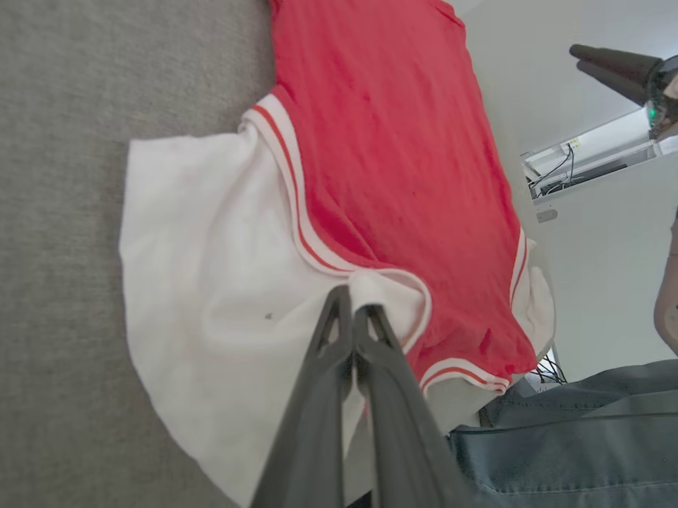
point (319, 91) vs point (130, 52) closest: point (130, 52)
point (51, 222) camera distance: 99 mm
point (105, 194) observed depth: 110 mm
